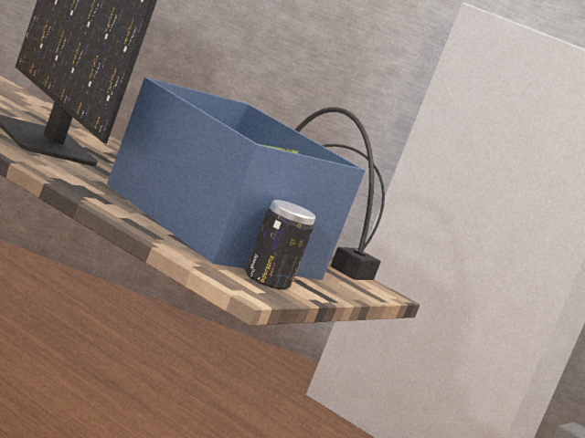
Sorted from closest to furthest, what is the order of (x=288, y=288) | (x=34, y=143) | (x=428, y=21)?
(x=288, y=288), (x=34, y=143), (x=428, y=21)

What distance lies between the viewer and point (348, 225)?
4791 millimetres

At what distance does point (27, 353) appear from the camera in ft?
12.906

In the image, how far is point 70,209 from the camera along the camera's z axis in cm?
234.5

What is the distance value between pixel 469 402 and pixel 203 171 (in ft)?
6.718

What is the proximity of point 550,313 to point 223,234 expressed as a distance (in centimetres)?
196.6

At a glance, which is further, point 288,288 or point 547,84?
point 547,84

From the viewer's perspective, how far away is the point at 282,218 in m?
2.244

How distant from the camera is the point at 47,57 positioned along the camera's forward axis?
9.073ft

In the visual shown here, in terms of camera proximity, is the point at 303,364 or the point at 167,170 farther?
the point at 303,364

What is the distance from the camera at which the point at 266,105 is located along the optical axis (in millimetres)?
4735

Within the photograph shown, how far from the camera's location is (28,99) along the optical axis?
3.072m

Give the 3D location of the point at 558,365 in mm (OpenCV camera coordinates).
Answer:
(828, 458, 4157)

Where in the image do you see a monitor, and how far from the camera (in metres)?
(79, 69), 2.621 metres

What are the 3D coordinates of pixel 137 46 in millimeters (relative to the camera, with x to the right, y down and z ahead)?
(-283, -315, 2434)

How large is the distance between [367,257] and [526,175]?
1.608 meters

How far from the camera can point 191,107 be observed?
7.836 feet

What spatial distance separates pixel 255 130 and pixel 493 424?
5.892 feet
